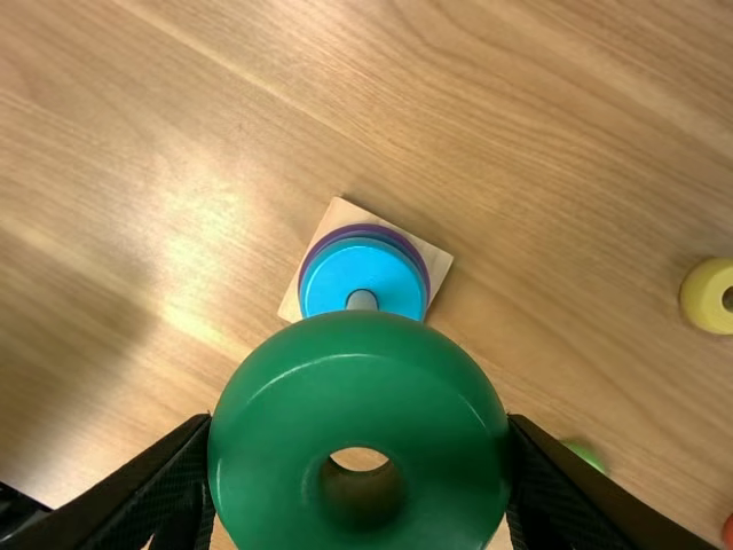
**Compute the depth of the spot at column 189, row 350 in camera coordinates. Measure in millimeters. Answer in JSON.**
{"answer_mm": 306}

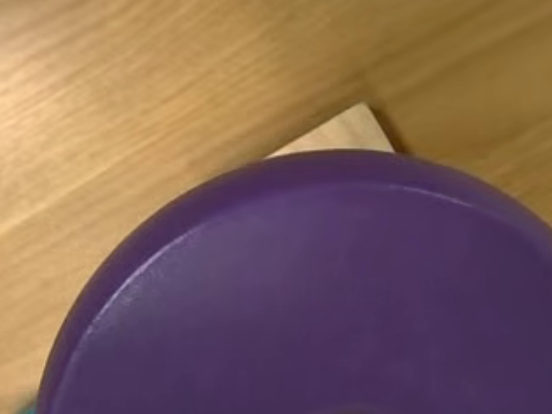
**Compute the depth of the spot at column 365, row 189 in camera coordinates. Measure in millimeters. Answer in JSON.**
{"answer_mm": 73}

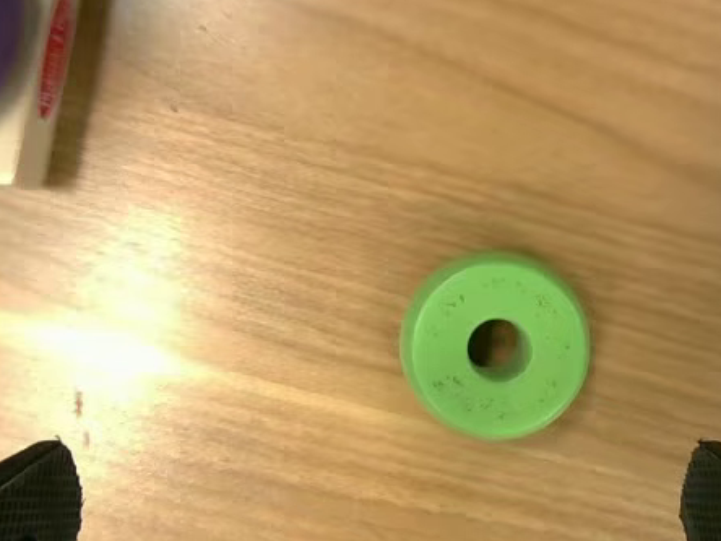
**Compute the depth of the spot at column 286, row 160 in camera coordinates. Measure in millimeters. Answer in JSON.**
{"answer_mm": 194}

